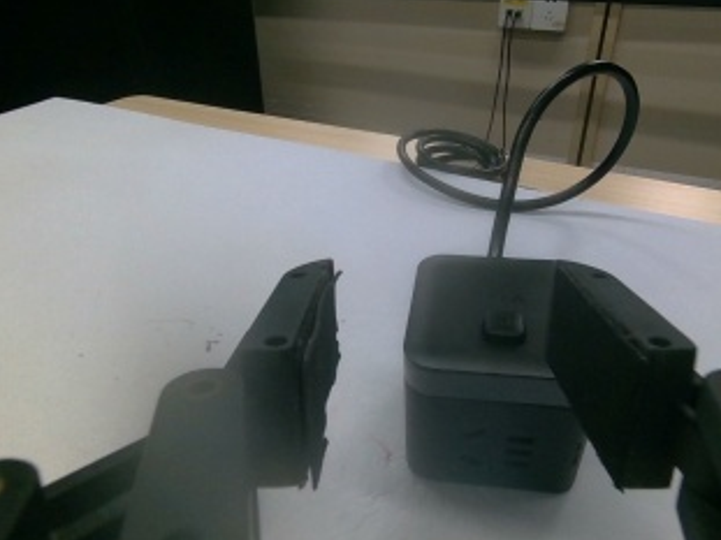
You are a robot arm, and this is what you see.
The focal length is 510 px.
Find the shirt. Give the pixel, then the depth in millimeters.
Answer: Not in the image.
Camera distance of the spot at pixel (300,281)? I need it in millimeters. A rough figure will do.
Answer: 95
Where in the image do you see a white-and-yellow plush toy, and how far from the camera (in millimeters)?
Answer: Not in the image.
